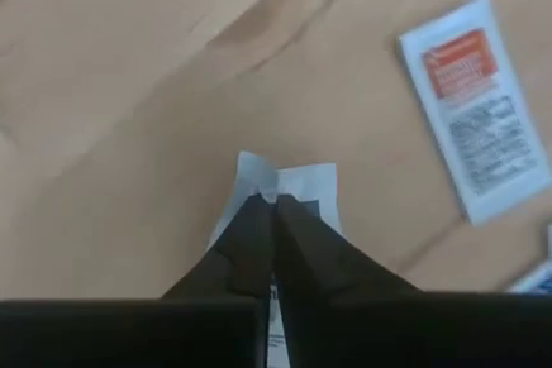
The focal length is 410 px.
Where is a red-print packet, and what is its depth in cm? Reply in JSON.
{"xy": [475, 104], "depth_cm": 12.3}
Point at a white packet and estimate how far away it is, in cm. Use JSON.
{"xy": [315, 184], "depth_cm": 11.9}
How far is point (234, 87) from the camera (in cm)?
11.5
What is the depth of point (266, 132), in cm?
11.7
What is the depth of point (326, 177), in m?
0.12
